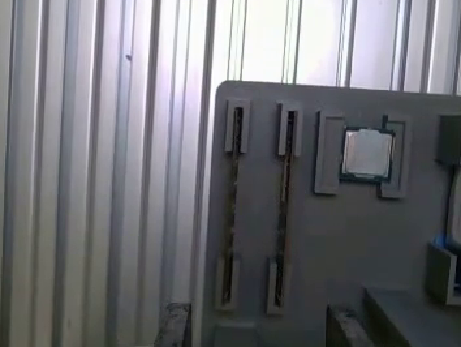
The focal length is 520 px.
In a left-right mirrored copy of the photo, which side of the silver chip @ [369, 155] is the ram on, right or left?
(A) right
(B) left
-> A
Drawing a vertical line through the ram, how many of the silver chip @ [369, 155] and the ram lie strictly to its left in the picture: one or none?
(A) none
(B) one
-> A
